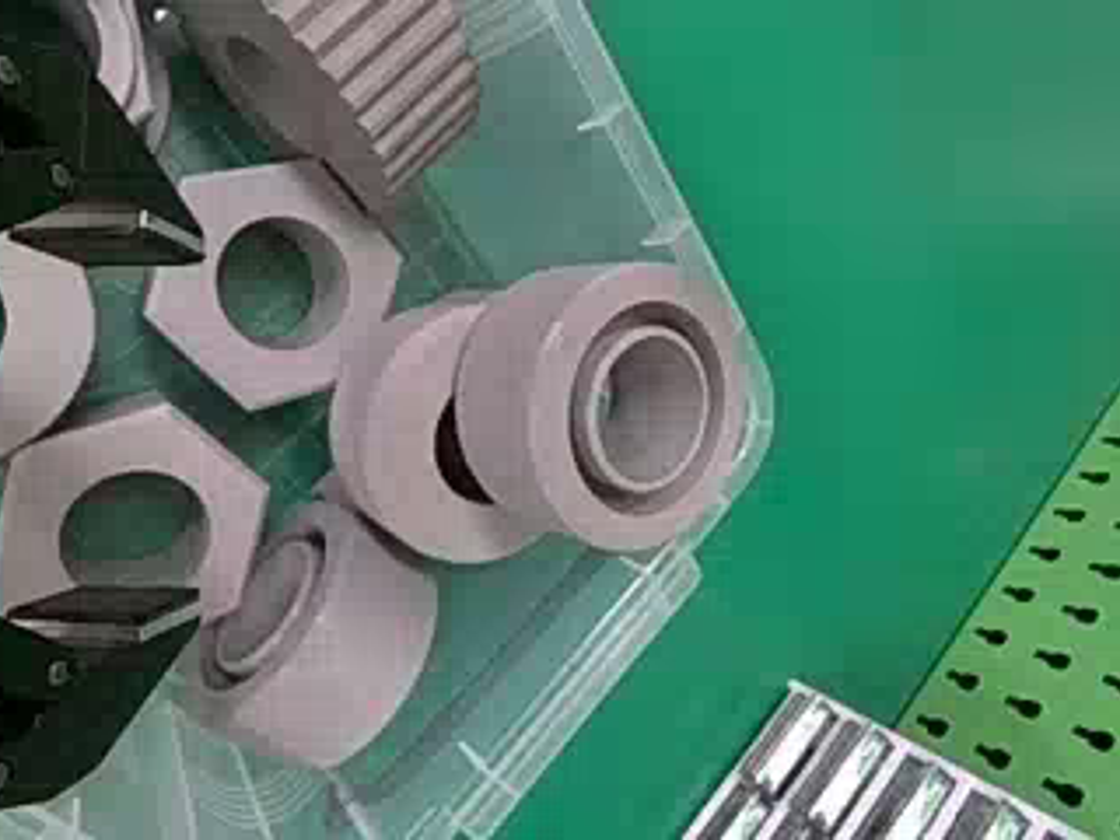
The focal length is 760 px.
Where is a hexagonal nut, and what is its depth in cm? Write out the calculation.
Pixel: (281, 197)
Edge pixels: (189, 359), (339, 192)
Apparent size = sqrt((339 - 189)^2 + (359 - 192)^2) = 224 px
True size ≈ 8.4 cm
Depth = focal length * true size / apparent size = 760 * 8.4 / 224 = 28.5 cm
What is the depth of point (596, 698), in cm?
28.7
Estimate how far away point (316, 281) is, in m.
0.332
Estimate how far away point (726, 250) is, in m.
0.472
